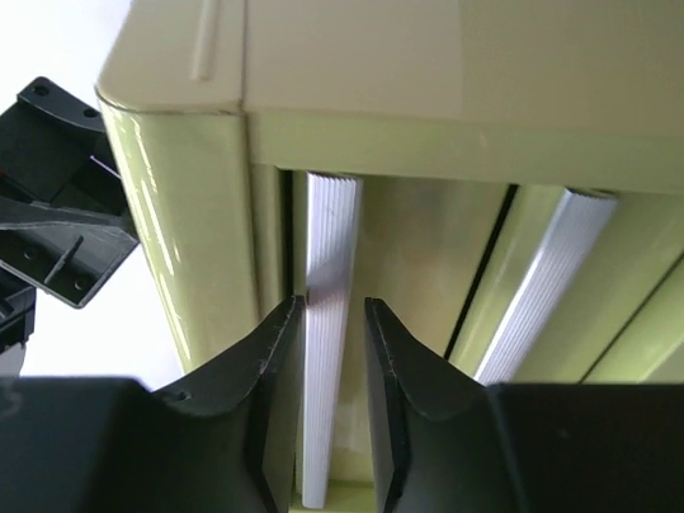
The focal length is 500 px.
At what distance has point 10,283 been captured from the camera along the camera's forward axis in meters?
0.36

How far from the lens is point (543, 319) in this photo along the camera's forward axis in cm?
15.9

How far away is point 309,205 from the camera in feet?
0.42

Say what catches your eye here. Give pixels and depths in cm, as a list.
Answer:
- ribbed silver drawer handle [330, 235]: 13.5 cm

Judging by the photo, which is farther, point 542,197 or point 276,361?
point 542,197

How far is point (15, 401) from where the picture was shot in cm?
3.4

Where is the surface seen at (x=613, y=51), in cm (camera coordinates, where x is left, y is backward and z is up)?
(-7.6, -13.6, 5.7)

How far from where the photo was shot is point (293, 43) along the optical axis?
0.13m

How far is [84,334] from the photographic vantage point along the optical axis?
2.301 feet

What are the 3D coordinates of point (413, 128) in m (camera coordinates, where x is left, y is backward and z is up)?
(-0.016, -0.110, 0.028)

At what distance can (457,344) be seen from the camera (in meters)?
0.19

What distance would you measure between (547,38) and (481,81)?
0.03 metres

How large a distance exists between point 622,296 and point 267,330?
0.12 metres

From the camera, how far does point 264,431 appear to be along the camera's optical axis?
0.264 ft

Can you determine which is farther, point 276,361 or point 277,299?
point 277,299

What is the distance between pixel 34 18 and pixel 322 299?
649mm

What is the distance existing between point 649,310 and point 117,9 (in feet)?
2.13

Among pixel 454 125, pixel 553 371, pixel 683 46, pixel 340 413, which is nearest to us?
pixel 454 125
